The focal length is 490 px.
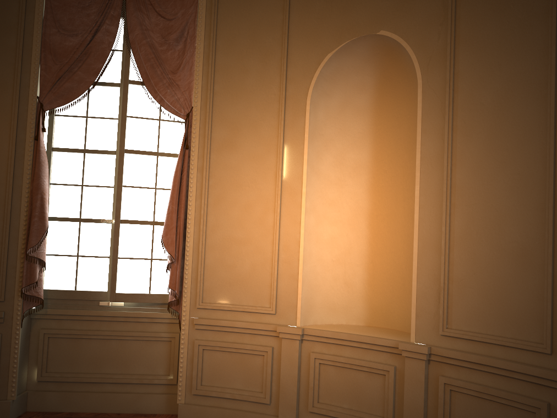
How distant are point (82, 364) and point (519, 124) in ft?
13.0

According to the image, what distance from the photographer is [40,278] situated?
13.7 feet

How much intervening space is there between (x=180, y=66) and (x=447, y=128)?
2.35m

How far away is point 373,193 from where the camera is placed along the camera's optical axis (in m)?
4.06

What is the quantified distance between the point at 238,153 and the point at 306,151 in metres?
0.61

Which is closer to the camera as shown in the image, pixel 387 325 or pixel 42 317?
pixel 387 325

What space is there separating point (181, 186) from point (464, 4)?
2548 millimetres

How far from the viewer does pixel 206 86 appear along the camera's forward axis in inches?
169

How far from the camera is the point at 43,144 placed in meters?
4.22

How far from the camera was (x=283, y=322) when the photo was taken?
385cm

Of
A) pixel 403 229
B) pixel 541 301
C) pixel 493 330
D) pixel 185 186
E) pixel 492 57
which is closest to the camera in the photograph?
pixel 541 301

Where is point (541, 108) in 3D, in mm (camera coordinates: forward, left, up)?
(2756, -1506, 577)

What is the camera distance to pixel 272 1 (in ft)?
13.8

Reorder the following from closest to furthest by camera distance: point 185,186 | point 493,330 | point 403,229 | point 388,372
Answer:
point 493,330, point 388,372, point 403,229, point 185,186

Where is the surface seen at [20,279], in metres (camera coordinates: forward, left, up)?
(4.11, 2.13, -0.58)

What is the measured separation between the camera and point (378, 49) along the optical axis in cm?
389

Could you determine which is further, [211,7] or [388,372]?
[211,7]

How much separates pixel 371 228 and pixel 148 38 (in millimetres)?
2557

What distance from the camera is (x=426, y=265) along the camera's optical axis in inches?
128

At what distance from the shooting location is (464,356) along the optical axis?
9.63 ft

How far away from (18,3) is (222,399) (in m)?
3.72

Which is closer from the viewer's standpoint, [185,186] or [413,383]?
[413,383]

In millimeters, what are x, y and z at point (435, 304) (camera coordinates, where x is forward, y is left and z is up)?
(3167, -1041, -630)
